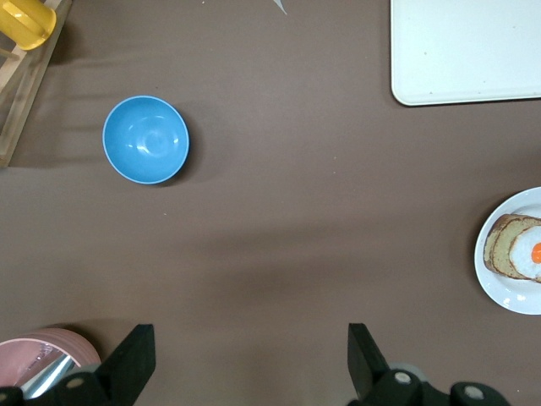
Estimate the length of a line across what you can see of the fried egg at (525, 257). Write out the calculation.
Real size ≈ 7.7 cm
Edges: (525, 231), (525, 276)
Size in the image = 276 − 231 = 45 px
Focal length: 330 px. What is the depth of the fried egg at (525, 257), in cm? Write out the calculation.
Distance from the camera = focal length × real size ÷ size in the image = 330 × 7.7 ÷ 45 = 56.5 cm
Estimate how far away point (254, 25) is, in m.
0.526
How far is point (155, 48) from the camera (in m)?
0.534
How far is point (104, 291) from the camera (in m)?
0.601
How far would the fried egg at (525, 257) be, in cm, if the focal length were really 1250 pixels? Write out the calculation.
Distance from the camera = focal length × real size ÷ size in the image = 1250 × 7.7 ÷ 45 = 213.9 cm
